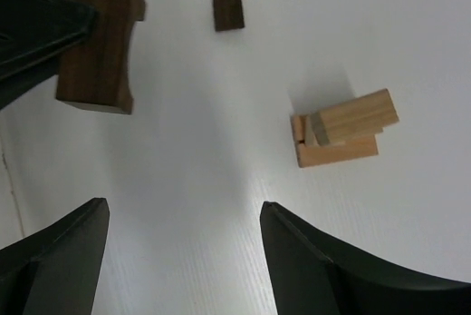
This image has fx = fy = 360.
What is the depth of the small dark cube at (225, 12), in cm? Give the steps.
Actual size ≈ 2.8 cm
Opposite edges: (214, 14), (242, 11)
Apparent size = √((242 − 214)² + (14 − 11)²) = 28 px
Distance = focal length × actual size / apparent size = 360 × 2.8 / 28 = 36.0 cm
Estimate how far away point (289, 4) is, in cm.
37.0
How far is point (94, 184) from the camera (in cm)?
38.1
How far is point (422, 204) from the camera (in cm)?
35.1
